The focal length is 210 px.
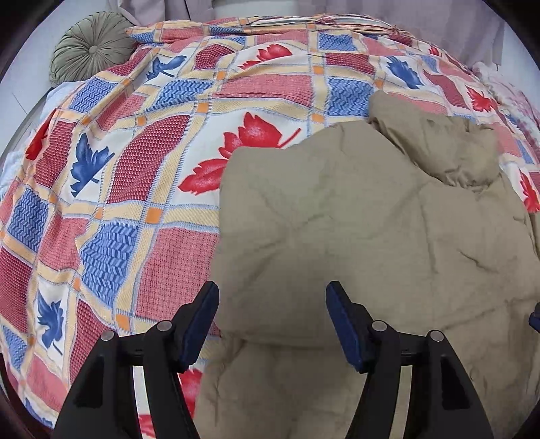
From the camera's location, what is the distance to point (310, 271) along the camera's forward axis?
0.15 meters

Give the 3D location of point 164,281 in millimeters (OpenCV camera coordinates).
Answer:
(-102, 48, 177)

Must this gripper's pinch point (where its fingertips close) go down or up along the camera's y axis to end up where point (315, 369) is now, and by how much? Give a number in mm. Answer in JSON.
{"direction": "down", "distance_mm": 69}

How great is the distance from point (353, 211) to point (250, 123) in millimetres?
178

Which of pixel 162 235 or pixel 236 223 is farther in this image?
pixel 162 235

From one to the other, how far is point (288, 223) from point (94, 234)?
0.25 meters

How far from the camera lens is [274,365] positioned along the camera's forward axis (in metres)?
0.13

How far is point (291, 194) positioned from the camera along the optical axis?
0.18 metres

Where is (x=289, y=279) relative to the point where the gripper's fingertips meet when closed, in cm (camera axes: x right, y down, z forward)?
(1.4, 0.1, 2.2)

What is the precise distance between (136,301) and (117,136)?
0.29m

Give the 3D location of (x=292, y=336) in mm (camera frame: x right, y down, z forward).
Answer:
(15, 76, 137)

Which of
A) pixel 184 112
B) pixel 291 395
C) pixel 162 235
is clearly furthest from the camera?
pixel 184 112

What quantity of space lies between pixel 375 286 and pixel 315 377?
0.277ft

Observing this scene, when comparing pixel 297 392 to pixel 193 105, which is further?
pixel 193 105

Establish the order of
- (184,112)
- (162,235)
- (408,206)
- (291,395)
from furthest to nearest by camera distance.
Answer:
1. (184,112)
2. (162,235)
3. (408,206)
4. (291,395)

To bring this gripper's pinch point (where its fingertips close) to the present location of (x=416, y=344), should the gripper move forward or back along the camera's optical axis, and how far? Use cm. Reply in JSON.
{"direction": "back", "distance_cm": 7.3}

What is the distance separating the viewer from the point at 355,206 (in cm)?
17.3

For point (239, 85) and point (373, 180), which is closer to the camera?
point (373, 180)

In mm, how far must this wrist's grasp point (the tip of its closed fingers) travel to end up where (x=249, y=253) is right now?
39

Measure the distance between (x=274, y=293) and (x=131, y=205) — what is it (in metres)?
0.20

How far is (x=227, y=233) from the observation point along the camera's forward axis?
0.17 m

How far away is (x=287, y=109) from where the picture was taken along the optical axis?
0.26m

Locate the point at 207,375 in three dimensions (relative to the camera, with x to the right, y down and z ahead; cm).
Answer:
(-5.2, 11.7, 13.4)

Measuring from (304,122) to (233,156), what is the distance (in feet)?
0.43

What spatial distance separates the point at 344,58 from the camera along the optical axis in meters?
0.27

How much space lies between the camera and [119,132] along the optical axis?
26.8cm

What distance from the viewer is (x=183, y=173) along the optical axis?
0.744 ft
